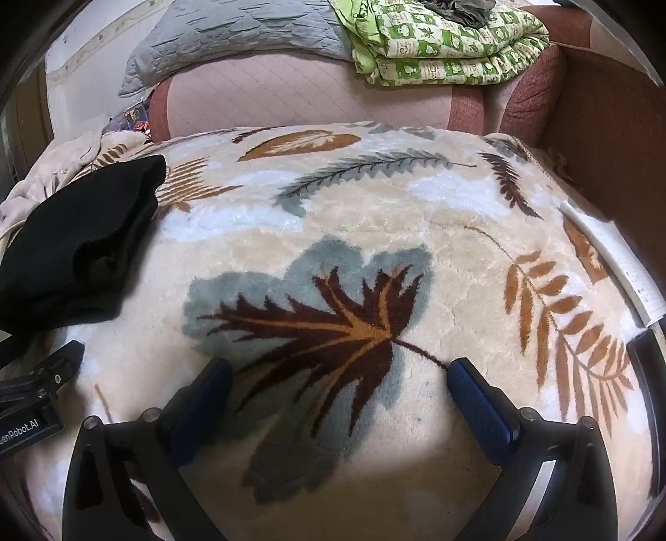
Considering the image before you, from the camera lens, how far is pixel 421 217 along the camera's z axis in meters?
0.181

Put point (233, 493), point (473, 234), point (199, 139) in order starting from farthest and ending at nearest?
point (199, 139), point (473, 234), point (233, 493)

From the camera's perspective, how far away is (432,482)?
73 millimetres

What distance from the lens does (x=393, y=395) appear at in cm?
10.1

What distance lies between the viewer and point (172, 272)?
0.141m

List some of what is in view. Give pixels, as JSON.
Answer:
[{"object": "folded green patterned blanket", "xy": [450, 45]}, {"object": "white strip", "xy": [615, 266]}, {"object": "grey quilt", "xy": [233, 37]}]

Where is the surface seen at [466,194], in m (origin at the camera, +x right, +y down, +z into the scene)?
(0.120, -0.087, 0.209)

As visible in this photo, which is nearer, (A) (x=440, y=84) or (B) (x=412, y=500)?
(B) (x=412, y=500)

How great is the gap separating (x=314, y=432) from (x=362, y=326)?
0.056 meters

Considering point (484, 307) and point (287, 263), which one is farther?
point (287, 263)

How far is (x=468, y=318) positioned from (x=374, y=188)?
0.140 metres

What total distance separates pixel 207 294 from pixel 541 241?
0.862 feet

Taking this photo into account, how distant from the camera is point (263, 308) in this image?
12.9cm

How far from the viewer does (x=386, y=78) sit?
1.099 ft

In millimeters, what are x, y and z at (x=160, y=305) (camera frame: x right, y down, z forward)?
(-106, 11, 125)

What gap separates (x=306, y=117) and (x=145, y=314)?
47.0 centimetres

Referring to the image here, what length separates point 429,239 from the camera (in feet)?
0.538

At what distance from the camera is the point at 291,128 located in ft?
1.179
